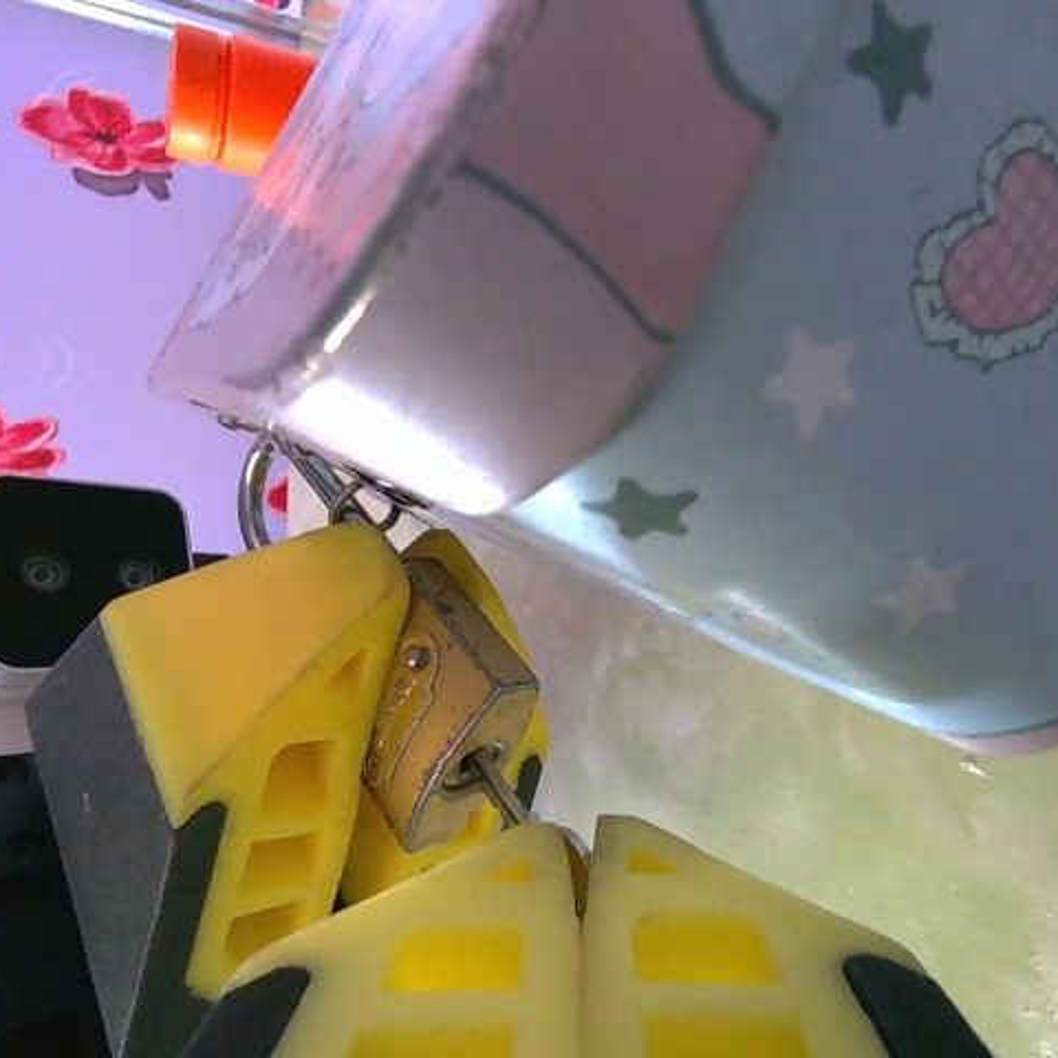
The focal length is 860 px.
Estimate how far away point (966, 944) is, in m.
0.138
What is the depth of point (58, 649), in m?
0.165
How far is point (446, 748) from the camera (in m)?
0.105
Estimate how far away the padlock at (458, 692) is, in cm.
11.5
